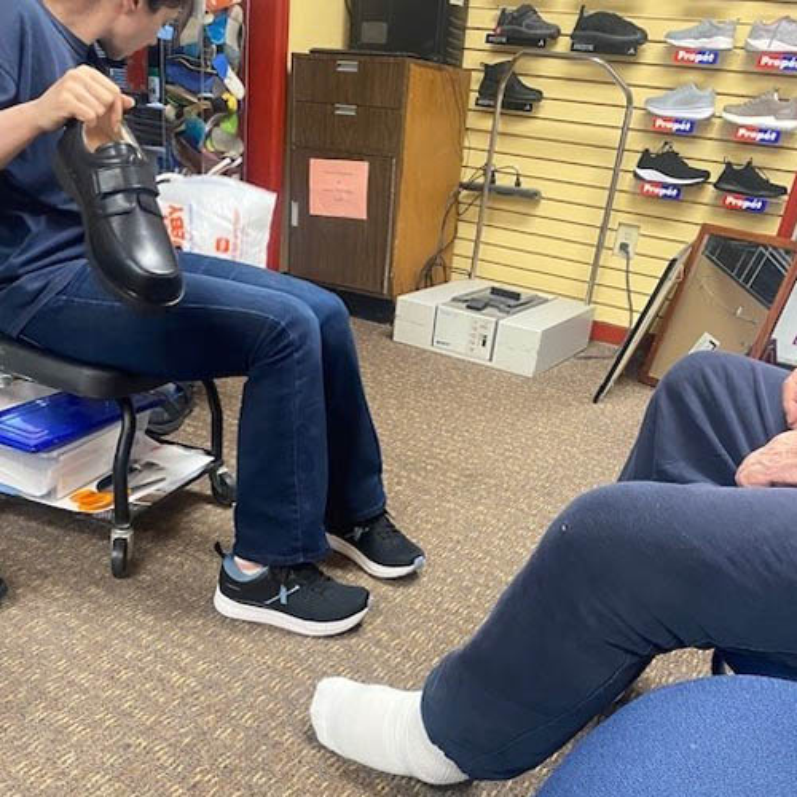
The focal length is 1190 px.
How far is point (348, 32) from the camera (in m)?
4.219
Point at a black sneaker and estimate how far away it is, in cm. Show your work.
Pixel: (292, 600)
Endpoints: (215, 592), (367, 609)
Size in pixels = √((367 - 215)² + (609 - 592)²) = 153 px
True size ≈ 28.5 cm
Depth = focal length × true size / size in pixels = 1190 × 28.5 / 153 = 221.7 cm
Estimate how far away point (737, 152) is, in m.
3.759
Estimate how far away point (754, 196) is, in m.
3.683
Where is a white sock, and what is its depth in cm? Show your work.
Pixel: (380, 730)
Endpoints: (316, 694), (466, 780)
Size in pixels = √((466 - 316)² + (780 - 694)²) = 173 px
True size ≈ 27.4 cm
Depth = focal length × true size / size in pixels = 1190 × 27.4 / 173 = 188.5 cm
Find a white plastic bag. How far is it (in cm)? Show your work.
Pixel: (219, 217)
Endpoints: (160, 196), (270, 235)
Size in pixels = √((270 - 160)² + (235 - 196)²) = 117 px
True size ≈ 27.9 cm
Depth = focal length × true size / size in pixels = 1190 × 27.9 / 117 = 283.8 cm
